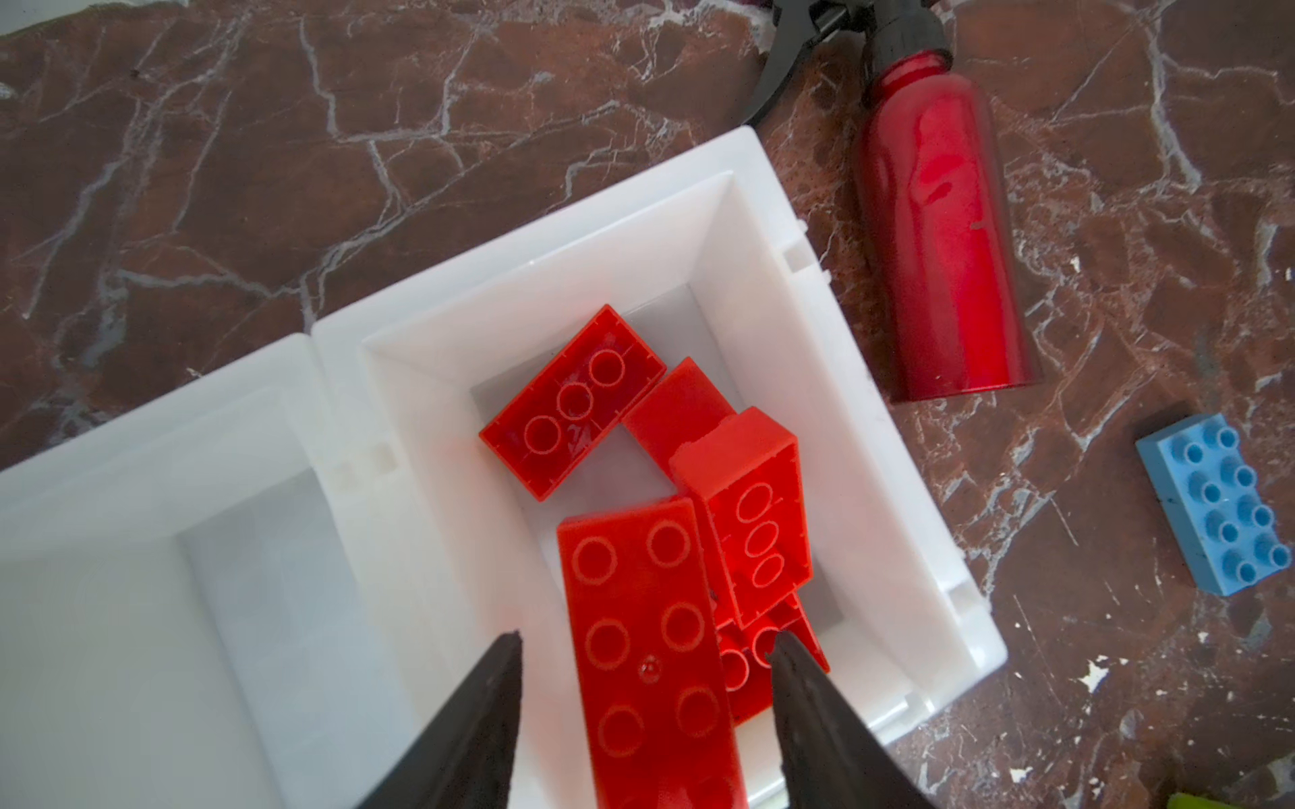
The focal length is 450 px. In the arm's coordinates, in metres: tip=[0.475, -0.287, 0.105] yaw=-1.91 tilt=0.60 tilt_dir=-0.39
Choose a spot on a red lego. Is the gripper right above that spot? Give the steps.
Red lego: pixel (600, 375)
Going straight down, the gripper lands at: (640, 656)
Gap right in the picture ≈ -0.012 m
Gap up in the picture ≈ 0.069 m
Picture right, in the arm's axes = (cos(yaw), sin(yaw)) = (cos(-1.91), sin(-1.91)) = (-0.333, -0.943)
Picture up, in the arm's axes = (-sin(yaw), cos(yaw)) = (0.943, -0.333)
Move = gap right × picture right + gap up × picture up = -0.012 × (-0.333, -0.943) + 0.069 × (0.943, -0.333) = (0.069, -0.012) m
New position = tip + move = (0.475, -0.287) + (0.069, -0.012) = (0.544, -0.299) m
Length of the move = √(0.069² + (-0.012)²) = 0.070 m
Lined up (within 0.02 m)? 0.070 ≥ 0.02, so no
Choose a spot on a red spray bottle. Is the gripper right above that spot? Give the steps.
Red spray bottle: pixel (928, 170)
Going straight down, the gripper lands at: (640, 656)
Gap right in the picture ≈ 0.103 m
Gap up in the picture ≈ 0.133 m
Picture right, in the arm's axes = (cos(yaw), sin(yaw)) = (cos(-1.91), sin(-1.91)) = (-0.333, -0.943)
Picture up, in the arm's axes = (-sin(yaw), cos(yaw)) = (0.943, -0.333)
Move = gap right × picture right + gap up × picture up = 0.103 × (-0.333, -0.943) + 0.133 × (0.943, -0.333) = (0.091, -0.141) m
New position = tip + move = (0.475, -0.287) + (0.091, -0.141) = (0.566, -0.428) m
Length of the move = √(0.091² + (-0.141)²) = 0.168 m
Lined up (within 0.02 m)? 0.168 ≥ 0.02, so no
